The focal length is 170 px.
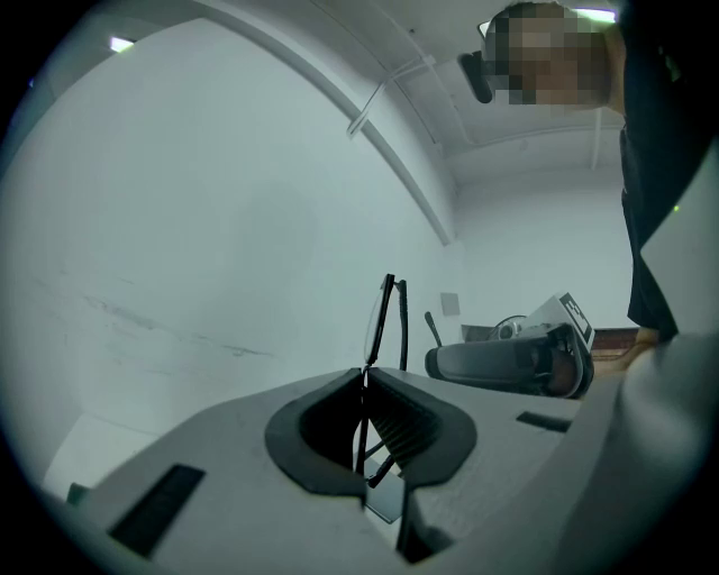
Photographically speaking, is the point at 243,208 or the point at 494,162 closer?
the point at 243,208

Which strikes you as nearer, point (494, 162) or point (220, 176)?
point (220, 176)

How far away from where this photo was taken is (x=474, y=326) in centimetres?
130.6

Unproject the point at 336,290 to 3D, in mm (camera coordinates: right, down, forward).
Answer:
(-88, 14, 596)

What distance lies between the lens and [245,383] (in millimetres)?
362

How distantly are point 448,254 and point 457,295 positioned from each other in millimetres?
448

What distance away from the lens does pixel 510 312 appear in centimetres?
112.0

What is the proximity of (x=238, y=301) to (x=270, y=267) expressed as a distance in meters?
0.12

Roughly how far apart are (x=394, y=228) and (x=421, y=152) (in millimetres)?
904

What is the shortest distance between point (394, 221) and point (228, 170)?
77.6 cm

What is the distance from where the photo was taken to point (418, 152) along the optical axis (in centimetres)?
108.8

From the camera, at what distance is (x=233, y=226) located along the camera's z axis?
358mm

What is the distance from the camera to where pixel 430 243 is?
126.4 cm

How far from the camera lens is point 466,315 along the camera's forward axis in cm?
132.6

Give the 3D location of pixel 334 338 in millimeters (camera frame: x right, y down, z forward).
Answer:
(-95, 185, 580)

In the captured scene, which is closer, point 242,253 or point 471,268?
point 242,253

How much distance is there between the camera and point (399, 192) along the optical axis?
3.096 ft
